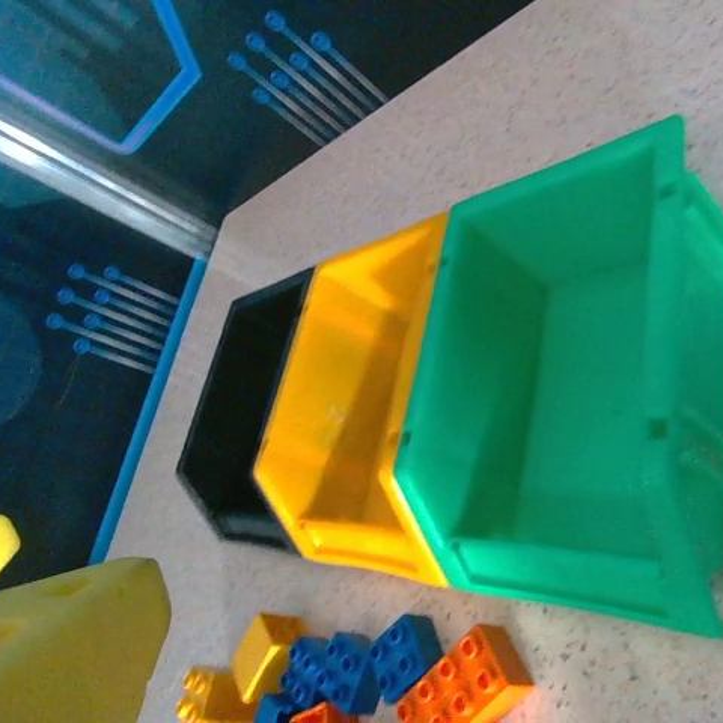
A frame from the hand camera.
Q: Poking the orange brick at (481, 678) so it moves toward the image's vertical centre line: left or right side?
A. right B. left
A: A. right
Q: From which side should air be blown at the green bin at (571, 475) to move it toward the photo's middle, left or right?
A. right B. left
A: A. right
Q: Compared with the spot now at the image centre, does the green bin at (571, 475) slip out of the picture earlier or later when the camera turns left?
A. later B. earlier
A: B. earlier
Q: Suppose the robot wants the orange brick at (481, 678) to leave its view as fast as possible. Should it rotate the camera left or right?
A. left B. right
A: A. left
